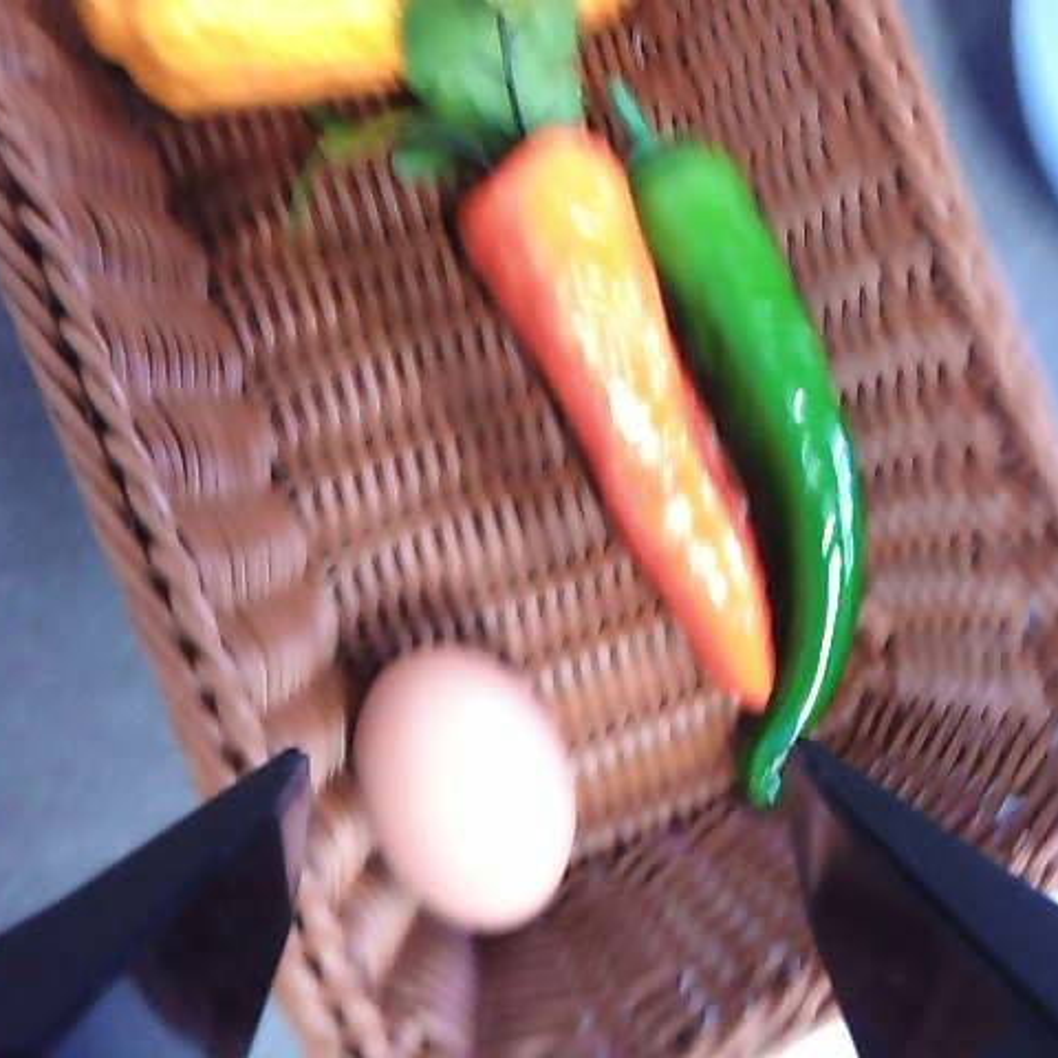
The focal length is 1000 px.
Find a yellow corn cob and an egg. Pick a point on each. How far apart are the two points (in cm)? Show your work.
Yellow corn cob: at (206, 56), depth ≈ 19.9 cm
Egg: at (463, 772), depth ≈ 20.1 cm
Offset across the image ≈ 15.1 cm
Depth offset = 20.1 - 19.9 = 0.2 cm
Straight-line distance = sqrt(offset across the image^2 + depth offset^2) = sqrt(15.1^2 + 0.2^2) = 15.1 cm
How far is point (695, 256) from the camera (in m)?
0.232
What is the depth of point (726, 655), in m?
0.239
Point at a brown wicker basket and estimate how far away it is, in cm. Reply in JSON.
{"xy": [327, 463], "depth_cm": 23.4}
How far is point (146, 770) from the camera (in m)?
0.229
